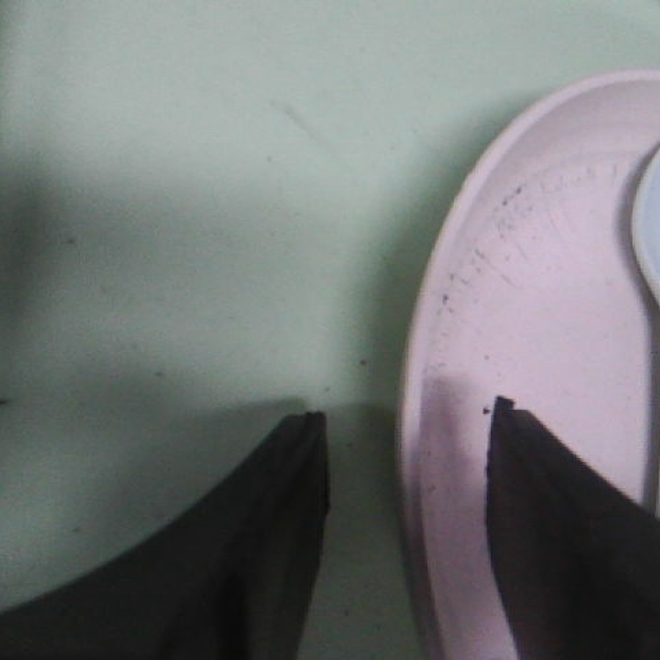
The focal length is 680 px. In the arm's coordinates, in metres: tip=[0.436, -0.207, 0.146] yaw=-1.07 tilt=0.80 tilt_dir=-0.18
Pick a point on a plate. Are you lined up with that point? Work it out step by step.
Plate: pixel (535, 312)
Going straight down, the gripper lands at: (404, 495)
Gap right in the picture ≈ 0.045 m
Gap up in the picture ≈ 0.041 m
Picture right, in the arm's axes = (cos(yaw), sin(yaw)) = (cos(-1.07), sin(-1.07)) = (0.480, -0.877)
Picture up, in the arm's axes = (-sin(yaw), cos(yaw)) = (0.877, 0.480)
Move = gap right · picture right + gap up · picture up = 0.045 · (0.480, -0.877) + 0.041 · (0.877, 0.480) = (0.058, -0.020) m
Goal = tip + move = (0.436, -0.207) + (0.058, -0.020) = (0.494, -0.227) m
Distance to move = √(0.058² + (-0.020)²) = 0.061 m
Lined up (within 0.02 m)? 0.061 ≥ 0.02, so no
